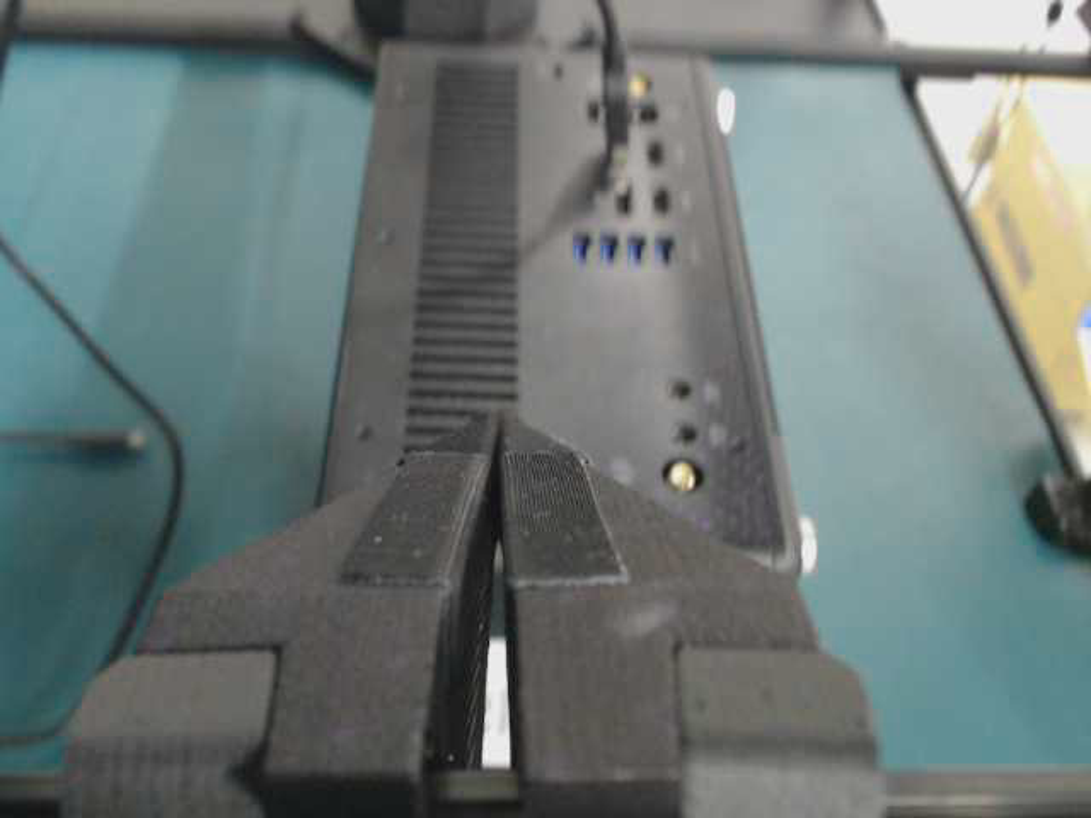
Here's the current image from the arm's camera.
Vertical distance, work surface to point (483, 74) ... 19.9cm
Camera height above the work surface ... 41.8cm
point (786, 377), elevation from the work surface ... 0.0cm
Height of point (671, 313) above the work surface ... 19.8cm
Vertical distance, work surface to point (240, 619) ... 35.3cm
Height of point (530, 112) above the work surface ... 19.8cm
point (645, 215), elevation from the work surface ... 19.8cm
